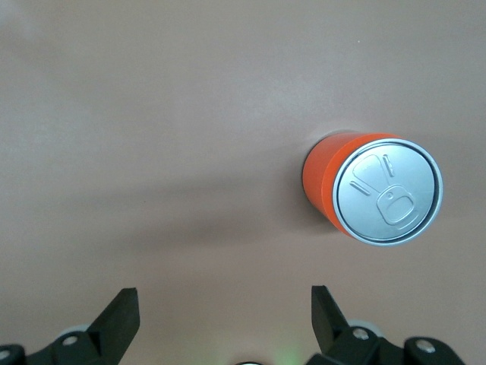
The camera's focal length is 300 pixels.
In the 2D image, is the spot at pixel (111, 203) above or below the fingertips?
In the 2D image, the spot at pixel (111, 203) is above the fingertips.
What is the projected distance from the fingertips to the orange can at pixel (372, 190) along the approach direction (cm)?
It's 27.6 cm.
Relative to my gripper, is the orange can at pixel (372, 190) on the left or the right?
Right for the orange can at pixel (372, 190).
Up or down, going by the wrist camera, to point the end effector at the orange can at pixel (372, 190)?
Up in the wrist-cam view.
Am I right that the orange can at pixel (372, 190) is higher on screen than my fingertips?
Yes.
